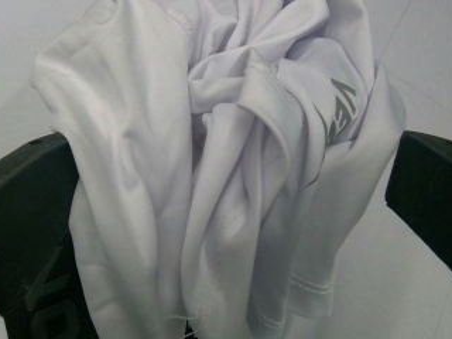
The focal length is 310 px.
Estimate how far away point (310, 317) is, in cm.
10.3
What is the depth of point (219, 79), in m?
0.092
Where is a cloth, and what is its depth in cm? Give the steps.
Position in the image: (233, 141)
Opposite edges: (78, 169), (384, 169)
Span in the image = 384 - 78 = 306 px
Real span ≈ 8.6 cm
Distance from the camera = focal length · real span / span in the image = 310 · 8.6 / 306 = 8.7 cm
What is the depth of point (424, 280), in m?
0.166
